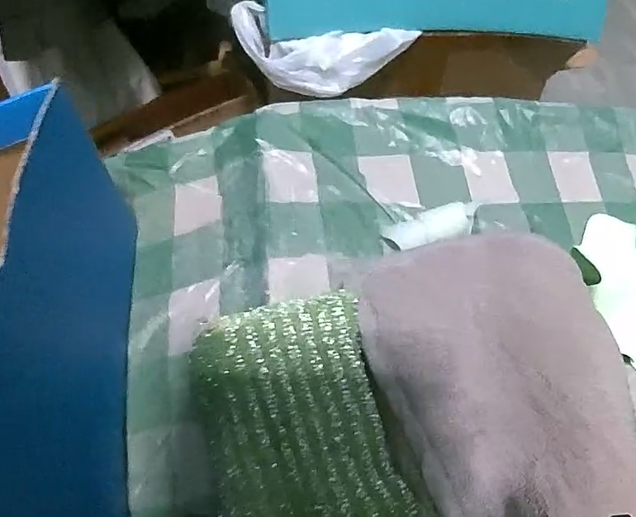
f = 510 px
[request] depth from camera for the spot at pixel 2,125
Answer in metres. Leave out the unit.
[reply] 0.193
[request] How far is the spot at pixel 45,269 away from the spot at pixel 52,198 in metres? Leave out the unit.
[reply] 0.028
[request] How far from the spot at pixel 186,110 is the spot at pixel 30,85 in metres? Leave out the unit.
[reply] 0.222
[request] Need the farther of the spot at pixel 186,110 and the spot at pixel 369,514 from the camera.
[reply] spot at pixel 186,110
